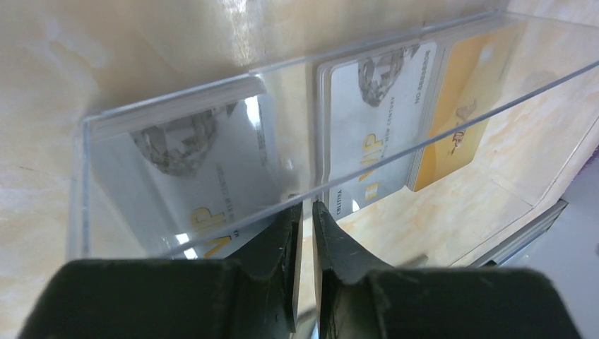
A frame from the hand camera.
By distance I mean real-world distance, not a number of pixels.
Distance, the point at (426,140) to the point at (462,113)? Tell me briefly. Looks like 2.6 cm.
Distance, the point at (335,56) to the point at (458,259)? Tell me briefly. Looks like 38.0 cm.
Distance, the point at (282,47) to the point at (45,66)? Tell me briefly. Looks like 6.9 cm.
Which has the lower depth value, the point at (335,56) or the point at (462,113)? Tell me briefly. The point at (335,56), it seems.
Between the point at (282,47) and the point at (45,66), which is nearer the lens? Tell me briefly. I'd say the point at (45,66).
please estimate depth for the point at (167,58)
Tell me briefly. The point at (167,58) sits about 9.1 cm away.
